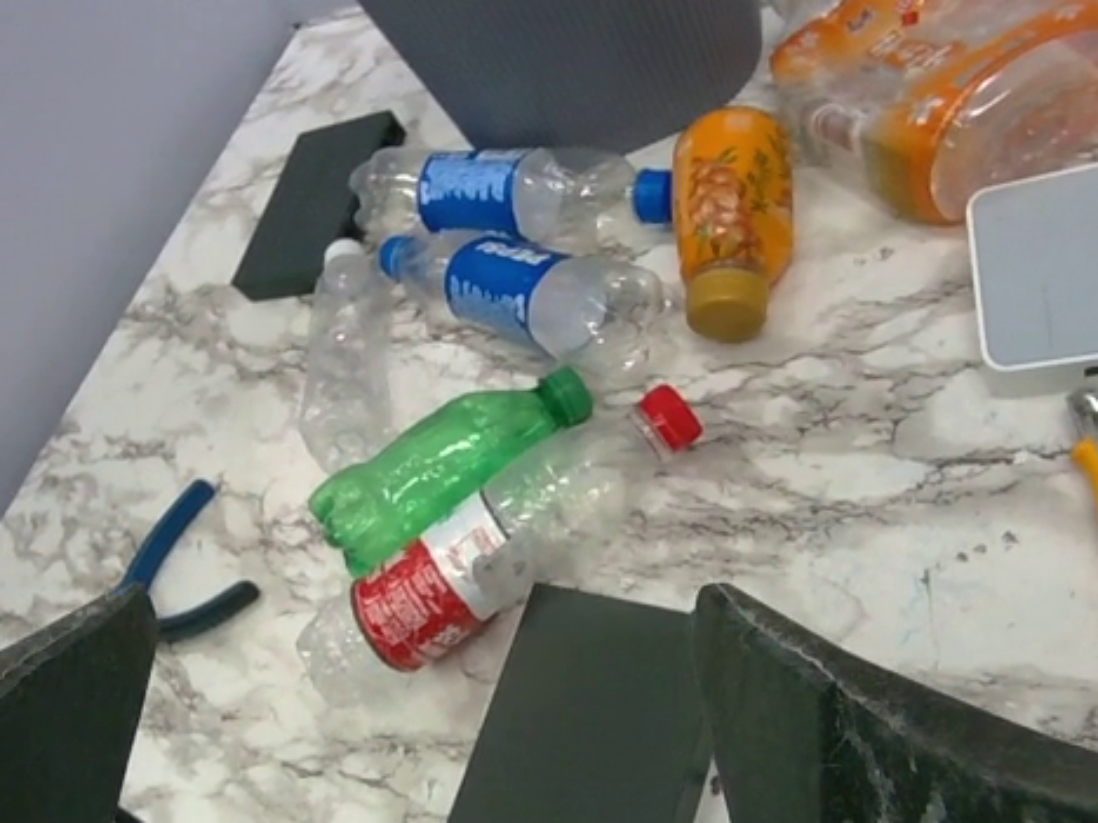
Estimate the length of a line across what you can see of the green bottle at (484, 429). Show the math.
Actual size ≈ 15.7 cm
Edge pixels: (328, 540), (569, 369)
Apparent size = √((569 - 328)² + (540 - 369)²) = 296 px
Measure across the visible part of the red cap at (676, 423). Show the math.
Actual size ≈ 3.1 cm
Edge pixels: (651, 390), (690, 442)
Apparent size = √((690 - 651)² + (442 - 390)²) = 65 px
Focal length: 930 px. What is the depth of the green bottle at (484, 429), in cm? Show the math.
Distance from the camera = focal length · actual size / apparent size = 930 · 15.7 / 296 = 49.3 cm
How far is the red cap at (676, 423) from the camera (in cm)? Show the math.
Distance from the camera = focal length · actual size / apparent size = 930 · 3.1 / 65 = 44.4 cm
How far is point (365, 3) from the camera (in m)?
0.534
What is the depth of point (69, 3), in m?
0.808
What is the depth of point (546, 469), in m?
0.441
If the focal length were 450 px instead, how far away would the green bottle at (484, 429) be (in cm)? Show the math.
Distance from the camera = focal length · actual size / apparent size = 450 · 15.7 / 296 = 23.9 cm
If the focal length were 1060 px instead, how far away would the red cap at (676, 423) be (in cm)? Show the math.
Distance from the camera = focal length · actual size / apparent size = 1060 · 3.1 / 65 = 50.6 cm
